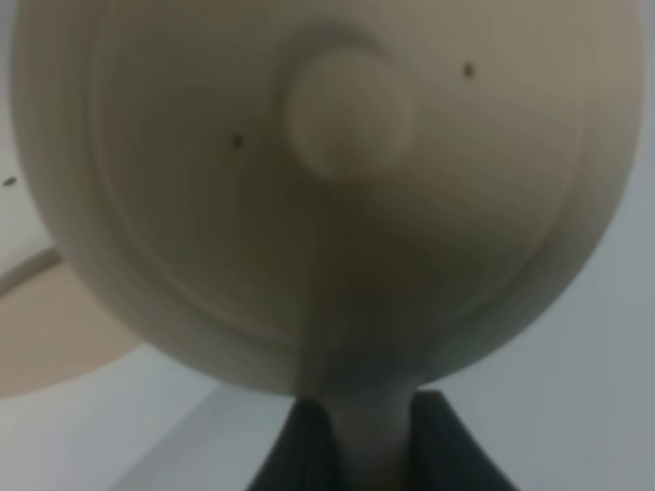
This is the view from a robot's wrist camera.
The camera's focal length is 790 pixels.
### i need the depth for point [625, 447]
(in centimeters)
That's 49.1 centimeters.

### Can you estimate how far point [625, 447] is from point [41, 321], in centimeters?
Approximately 35.0 centimeters.

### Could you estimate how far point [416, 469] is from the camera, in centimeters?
About 10.2 centimeters.

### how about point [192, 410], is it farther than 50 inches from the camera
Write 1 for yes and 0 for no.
0

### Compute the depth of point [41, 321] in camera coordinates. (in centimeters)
It's roughly 33.7 centimeters from the lens.

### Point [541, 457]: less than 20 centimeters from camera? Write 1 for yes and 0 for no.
0

